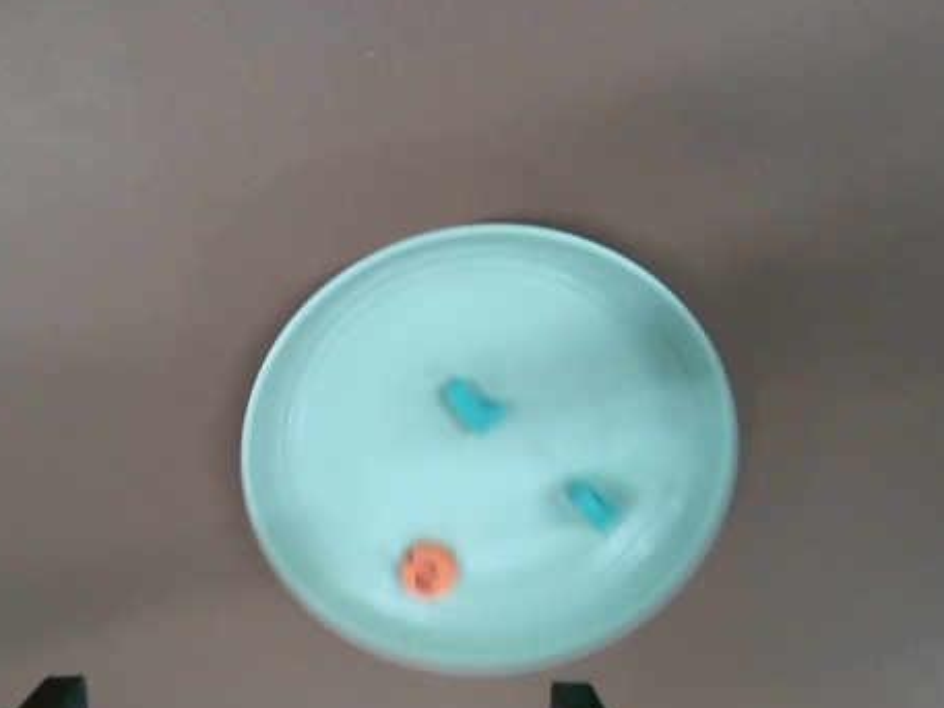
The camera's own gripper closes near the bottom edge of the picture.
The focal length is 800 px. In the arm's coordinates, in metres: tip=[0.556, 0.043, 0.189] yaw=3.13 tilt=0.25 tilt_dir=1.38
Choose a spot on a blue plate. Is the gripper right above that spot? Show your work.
Blue plate: at (494, 395)
Spot straight below the gripper: (367, 398)
Offset right in the picture ~ 0.053 m
Offset up in the picture ~ 0.001 m
Picture right, in the arm's axes = (cos(yaw), sin(yaw)) = (cos(3.13), sin(3.13)) = (-1.000, 0.012)
Picture up, in the arm's axes = (-sin(yaw), cos(yaw)) = (-0.012, -1.000)
Move = offset right * picture right + offset up * picture up = 0.053 * (-1.000, 0.012) + 0.001 * (-0.012, -1.000) = (-0.053, 0.000) m
Target = tip + move = (0.556, 0.043) + (-0.053, 0.000) = (0.503, 0.043) m
Length of the move = sqrt((-0.053)**2 + 0.000**2) = 0.053 m
Lined up (within 0.02 m)? 0.053 >= 0.02, so no
